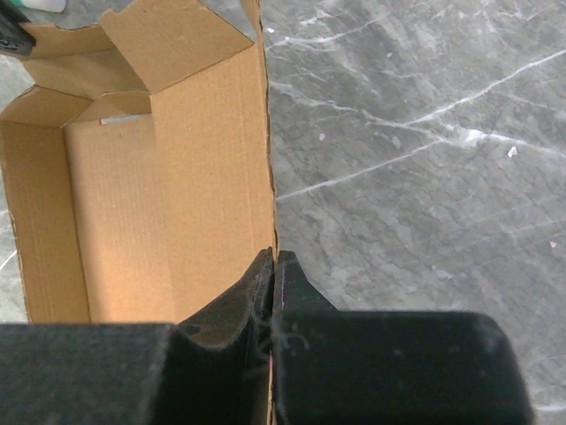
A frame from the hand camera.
(1) Estimate the distance that separates point <526, 354> and point <358, 154>. Report lengths in cm.
Solution: 20.3 centimetres
(2) Tell me the distance between point <523, 351> and point <25, 370>. Report lengths in cm.
Solution: 34.6 centimetres
(3) From the camera's point of view, which is nearer: point <25, 370> or point <418, 249>?
Solution: Point <25, 370>
